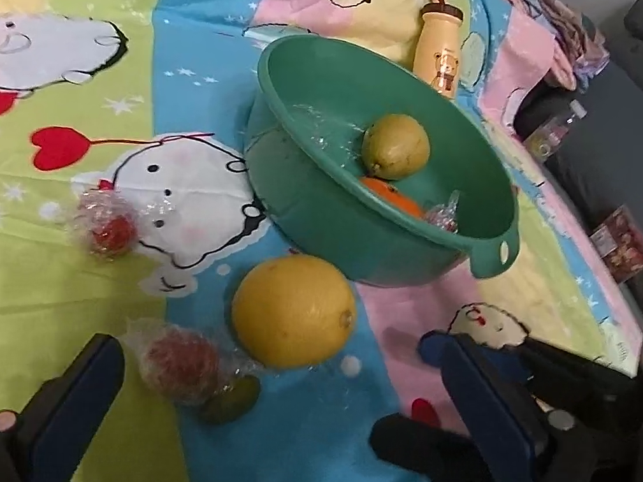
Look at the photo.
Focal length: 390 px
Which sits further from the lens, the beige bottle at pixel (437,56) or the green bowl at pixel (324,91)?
the beige bottle
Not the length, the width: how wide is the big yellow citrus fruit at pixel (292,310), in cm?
~5.4 centimetres
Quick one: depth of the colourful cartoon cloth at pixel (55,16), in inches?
~11.9 inches
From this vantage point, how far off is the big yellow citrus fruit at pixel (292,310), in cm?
~15.7 centimetres
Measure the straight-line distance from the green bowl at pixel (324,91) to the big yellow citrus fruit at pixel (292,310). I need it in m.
~0.221 metres
